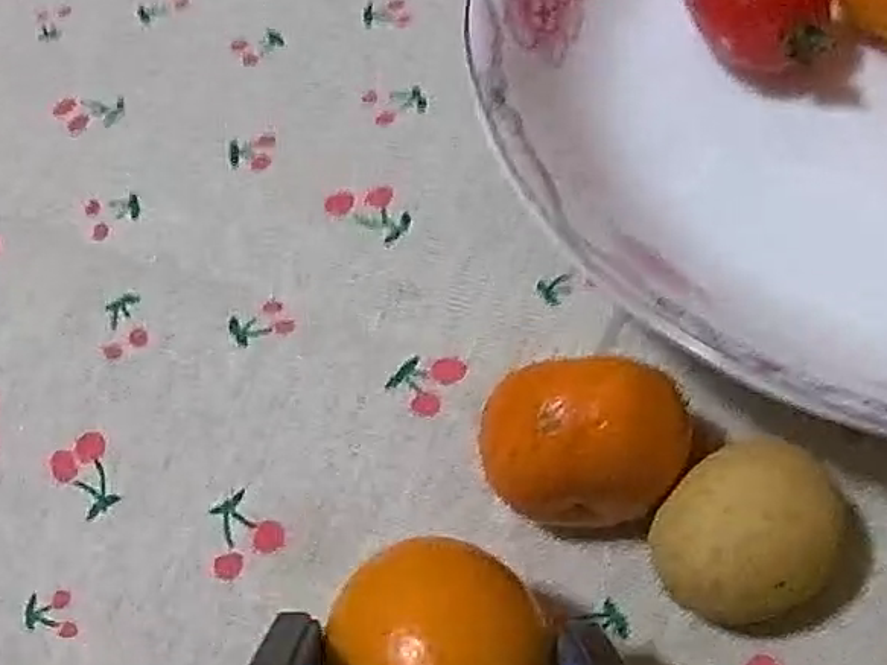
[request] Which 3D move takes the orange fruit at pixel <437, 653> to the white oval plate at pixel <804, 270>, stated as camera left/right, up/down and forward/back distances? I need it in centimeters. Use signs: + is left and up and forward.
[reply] -6.7, +5.4, +6.4
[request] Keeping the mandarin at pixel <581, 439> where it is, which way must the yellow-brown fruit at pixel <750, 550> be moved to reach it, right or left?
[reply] left
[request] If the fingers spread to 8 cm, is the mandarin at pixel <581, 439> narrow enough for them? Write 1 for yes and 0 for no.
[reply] 1
